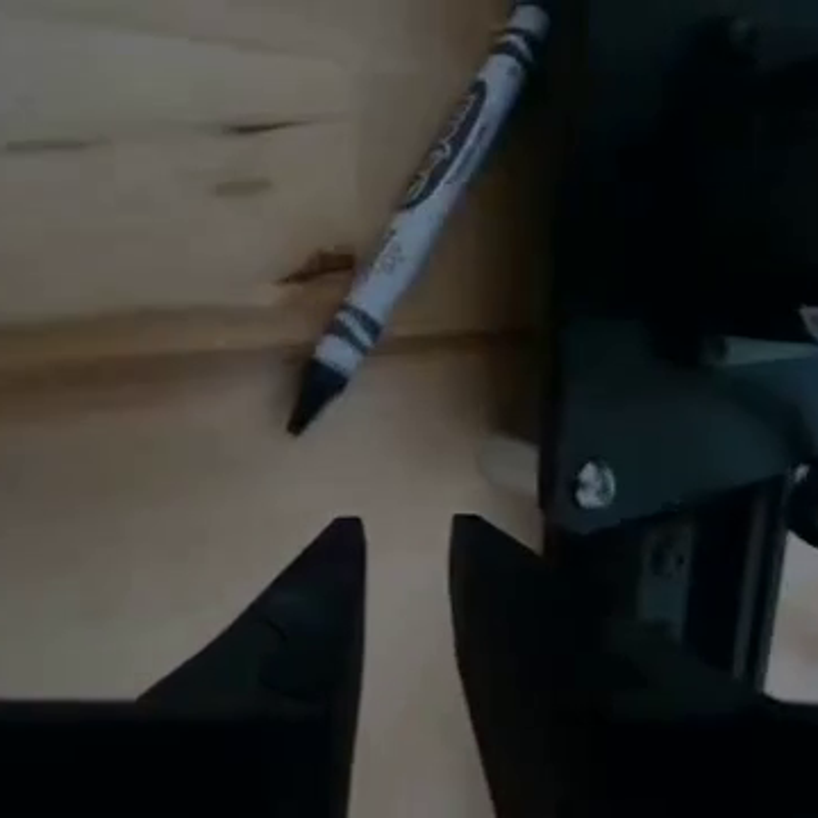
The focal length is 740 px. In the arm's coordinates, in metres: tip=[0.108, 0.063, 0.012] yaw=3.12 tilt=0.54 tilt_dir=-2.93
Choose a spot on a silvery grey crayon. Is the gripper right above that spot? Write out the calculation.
Silvery grey crayon: pixel (462, 146)
Going straight down, the gripper lands at: (326, 486)
Offset right in the image ≈ 0.027 m
Offset up in the image ≈ 0.059 m
Image right, in the arm's axes = (cos(yaw), sin(yaw)) = (cos(3.12), sin(3.12)) = (-1.000, 0.022)
Image up, in the arm's axes = (-sin(yaw), cos(yaw)) = (-0.022, -1.000)
Move = offset right · image right + offset up · image up = 0.027 · (-1.000, 0.022) + 0.059 · (-0.022, -1.000) = (-0.028, -0.058) m
New position = tip + move = (0.108, 0.063) + (-0.028, -0.058) = (0.080, 0.005) m
Distance to move = √((-0.028)² + (-0.058)²) = 0.064 m
Lined up (within 0.02 m)? 0.064 ≥ 0.02, so no
